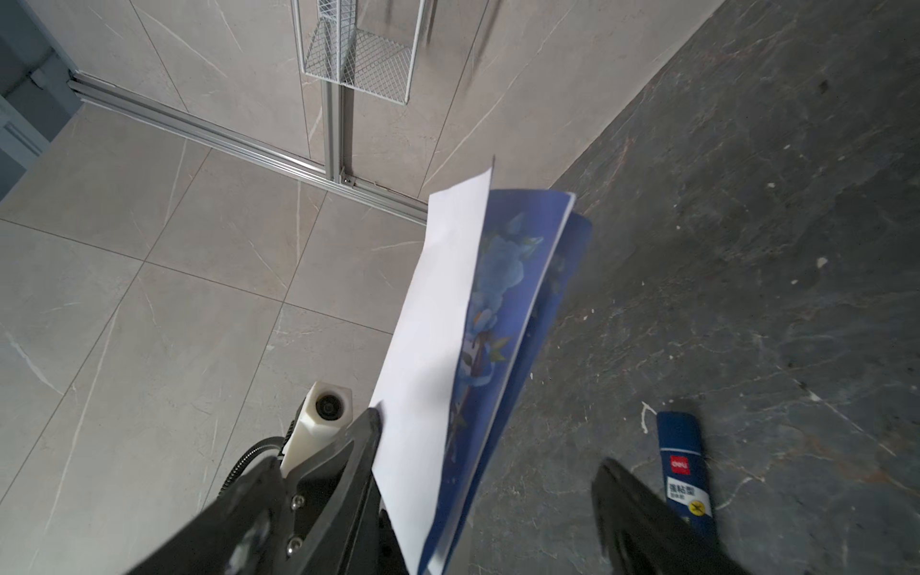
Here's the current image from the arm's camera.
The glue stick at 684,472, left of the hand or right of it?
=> The answer is right.
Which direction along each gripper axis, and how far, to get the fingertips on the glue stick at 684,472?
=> The gripper should go 17.1 cm right, 11.9 cm down and 8.1 cm forward.
